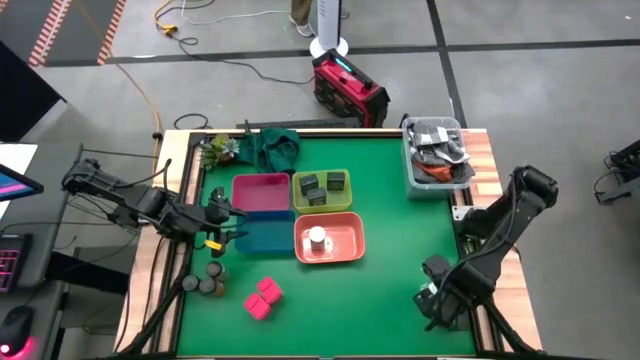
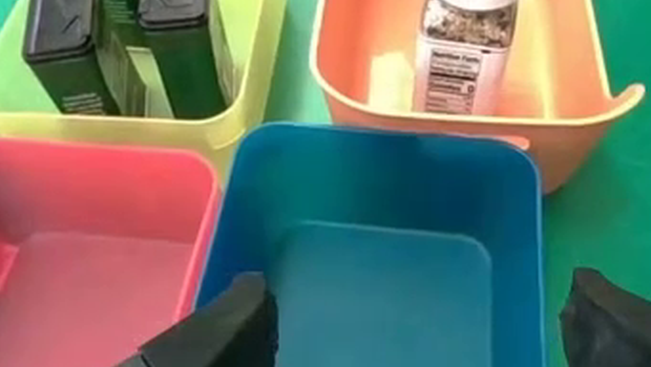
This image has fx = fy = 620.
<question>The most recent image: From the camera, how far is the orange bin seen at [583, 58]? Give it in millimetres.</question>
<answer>317mm</answer>
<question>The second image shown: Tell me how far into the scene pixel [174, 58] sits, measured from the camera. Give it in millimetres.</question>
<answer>301mm</answer>
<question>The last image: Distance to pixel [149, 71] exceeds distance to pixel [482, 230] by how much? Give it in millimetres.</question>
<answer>90mm</answer>
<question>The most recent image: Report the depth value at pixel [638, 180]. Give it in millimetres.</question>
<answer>323mm</answer>
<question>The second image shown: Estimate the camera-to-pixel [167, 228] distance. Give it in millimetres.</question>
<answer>302mm</answer>
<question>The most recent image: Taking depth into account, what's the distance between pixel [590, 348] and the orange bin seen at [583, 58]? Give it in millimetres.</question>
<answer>261mm</answer>
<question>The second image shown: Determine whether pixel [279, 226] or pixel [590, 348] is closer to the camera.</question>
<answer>pixel [590, 348]</answer>
